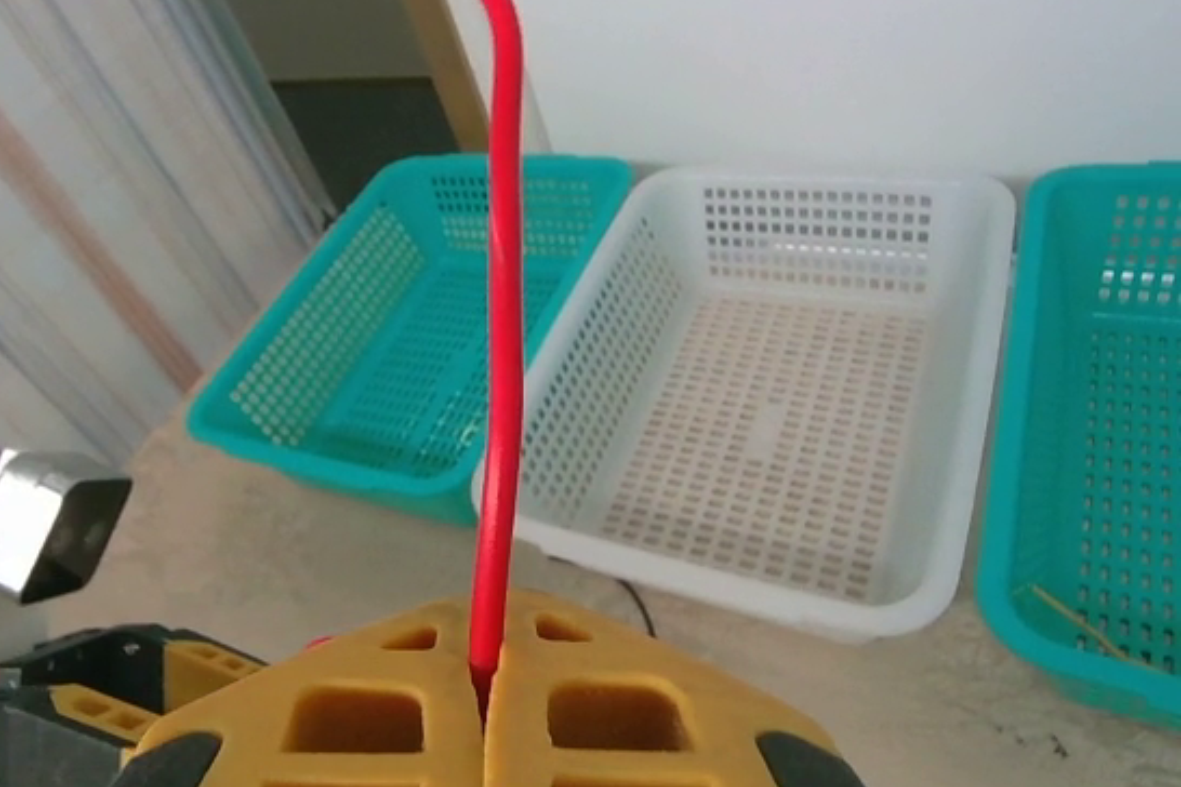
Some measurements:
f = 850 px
What sign is the teal basket at pixel 351,388's horizontal offset from centre if rightward counts as positive, negative or positive?
negative

If you counted objects on each side of the photo's vertical midline, which side's count, left or right, would include the teal basket at pixel 351,388?
left

